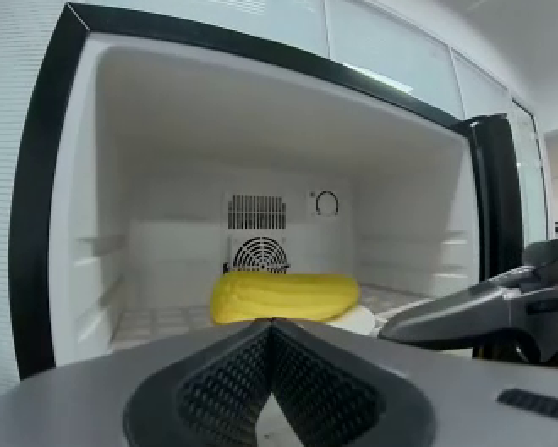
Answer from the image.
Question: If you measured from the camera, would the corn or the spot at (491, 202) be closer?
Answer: The corn.

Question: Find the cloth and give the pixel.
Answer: Not in frame.

